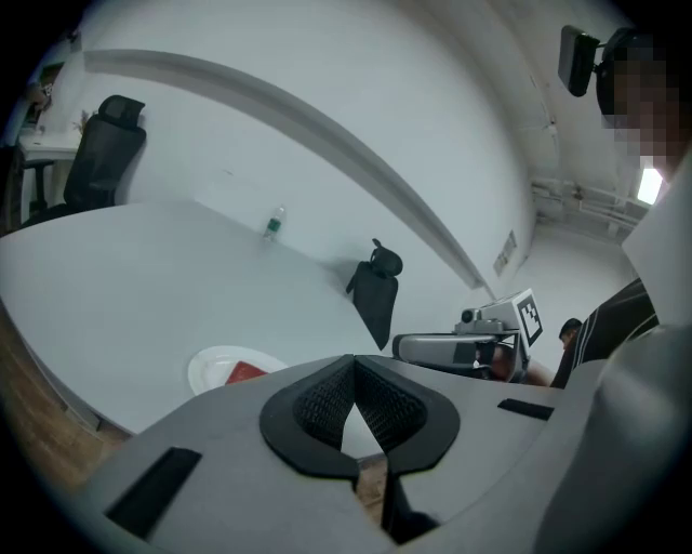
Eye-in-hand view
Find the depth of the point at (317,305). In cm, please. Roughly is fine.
Close to 54 cm.

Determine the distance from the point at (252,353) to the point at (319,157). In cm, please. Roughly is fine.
Close to 101 cm.

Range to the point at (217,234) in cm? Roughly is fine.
Estimated at 54 cm.

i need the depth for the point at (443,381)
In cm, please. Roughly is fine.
About 7 cm from the camera.

